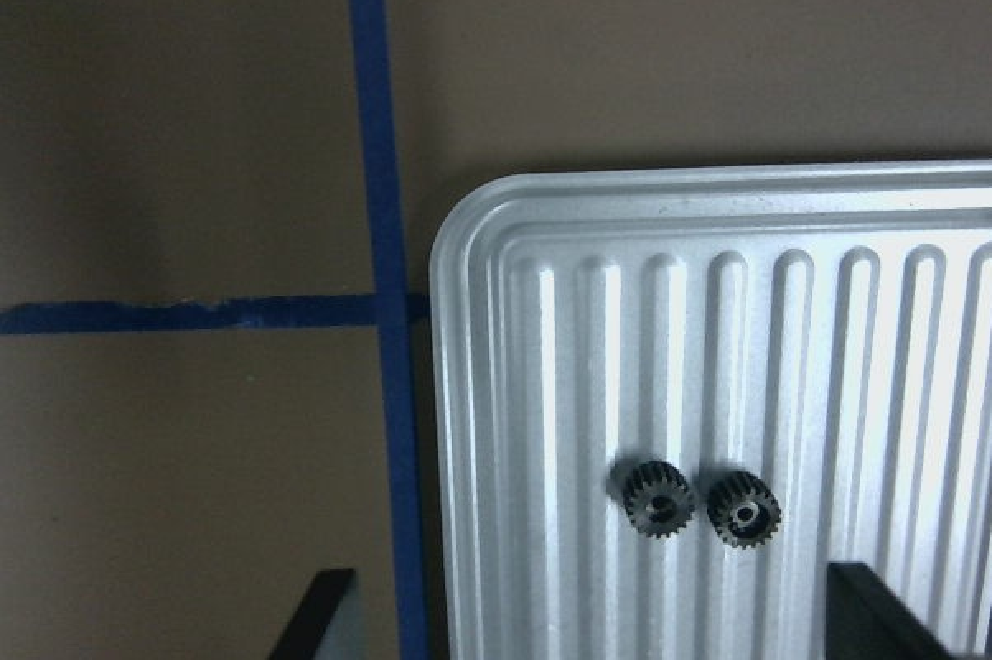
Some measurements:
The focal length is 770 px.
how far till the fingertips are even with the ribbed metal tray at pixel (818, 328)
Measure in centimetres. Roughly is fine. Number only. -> 9
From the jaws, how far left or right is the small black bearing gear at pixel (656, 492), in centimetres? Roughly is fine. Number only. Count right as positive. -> 3
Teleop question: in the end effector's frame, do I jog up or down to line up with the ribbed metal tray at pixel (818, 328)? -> up
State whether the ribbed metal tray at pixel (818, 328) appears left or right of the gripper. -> right
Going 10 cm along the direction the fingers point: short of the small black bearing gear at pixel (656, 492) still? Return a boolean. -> False
